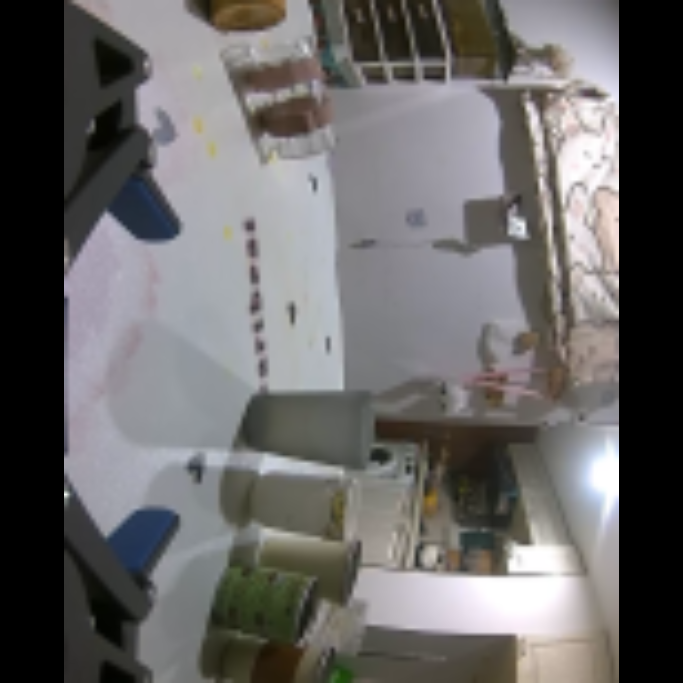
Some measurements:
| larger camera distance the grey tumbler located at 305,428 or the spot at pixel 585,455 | The spot at pixel 585,455. |
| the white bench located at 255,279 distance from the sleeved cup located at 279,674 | 39 cm. |
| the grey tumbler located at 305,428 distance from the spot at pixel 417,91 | 123 cm. |
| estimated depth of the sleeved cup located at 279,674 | 29 cm. |
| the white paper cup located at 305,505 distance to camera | 36 cm. |
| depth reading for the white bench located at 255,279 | 39 cm. |
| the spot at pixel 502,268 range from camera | 121 cm. |
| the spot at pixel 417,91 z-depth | 114 cm. |
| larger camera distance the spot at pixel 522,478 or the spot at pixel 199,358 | The spot at pixel 522,478. |
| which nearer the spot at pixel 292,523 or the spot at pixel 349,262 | The spot at pixel 292,523. |
